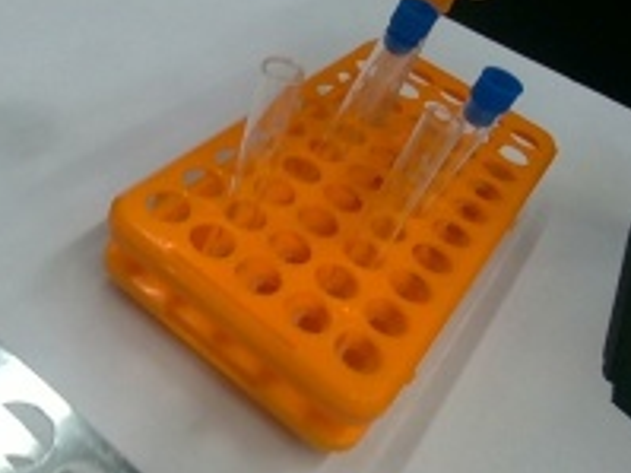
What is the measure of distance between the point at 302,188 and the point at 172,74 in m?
0.16

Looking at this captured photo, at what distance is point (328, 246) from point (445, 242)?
69 millimetres

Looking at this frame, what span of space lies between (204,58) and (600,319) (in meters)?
0.27

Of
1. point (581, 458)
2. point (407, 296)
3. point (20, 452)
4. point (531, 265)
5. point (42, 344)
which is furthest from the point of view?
point (531, 265)

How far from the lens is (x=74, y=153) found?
0.34 metres

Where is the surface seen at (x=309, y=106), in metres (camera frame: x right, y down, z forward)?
(-0.004, -0.067, 0.352)

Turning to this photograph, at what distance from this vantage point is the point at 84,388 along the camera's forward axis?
0.829ft

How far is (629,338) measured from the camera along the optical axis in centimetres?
8.9

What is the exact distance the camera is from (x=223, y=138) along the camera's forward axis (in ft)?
1.00

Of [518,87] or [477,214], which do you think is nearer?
[518,87]

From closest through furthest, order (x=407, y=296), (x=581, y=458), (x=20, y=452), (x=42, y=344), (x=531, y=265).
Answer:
(x=20, y=452) → (x=42, y=344) → (x=407, y=296) → (x=581, y=458) → (x=531, y=265)

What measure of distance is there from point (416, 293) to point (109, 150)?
17.2 cm

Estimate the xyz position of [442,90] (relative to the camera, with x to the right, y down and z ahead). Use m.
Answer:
(0.071, -0.085, 0.408)

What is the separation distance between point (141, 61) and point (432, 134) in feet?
0.74

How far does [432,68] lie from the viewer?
0.42m

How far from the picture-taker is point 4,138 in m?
0.33

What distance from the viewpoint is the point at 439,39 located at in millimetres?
562

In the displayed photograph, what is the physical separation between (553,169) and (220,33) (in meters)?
0.24

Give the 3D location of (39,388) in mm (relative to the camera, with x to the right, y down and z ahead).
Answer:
(-70, 39, 170)

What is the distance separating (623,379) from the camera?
9.0 centimetres

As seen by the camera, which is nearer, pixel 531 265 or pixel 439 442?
pixel 439 442

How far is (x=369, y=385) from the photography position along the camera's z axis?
24.1 cm
